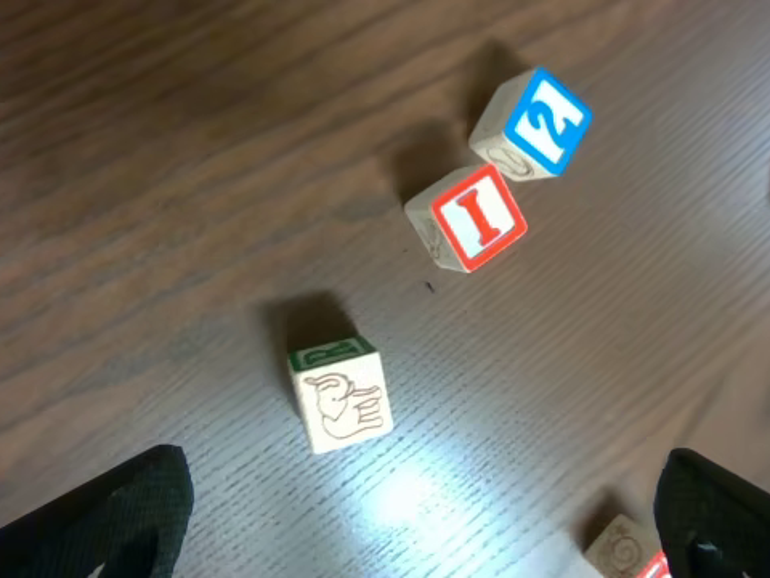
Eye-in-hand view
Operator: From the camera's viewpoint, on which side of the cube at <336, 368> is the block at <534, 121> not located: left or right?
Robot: left
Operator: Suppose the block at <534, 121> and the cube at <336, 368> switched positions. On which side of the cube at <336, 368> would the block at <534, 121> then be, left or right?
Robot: left
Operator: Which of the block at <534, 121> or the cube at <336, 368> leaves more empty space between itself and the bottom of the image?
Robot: the block
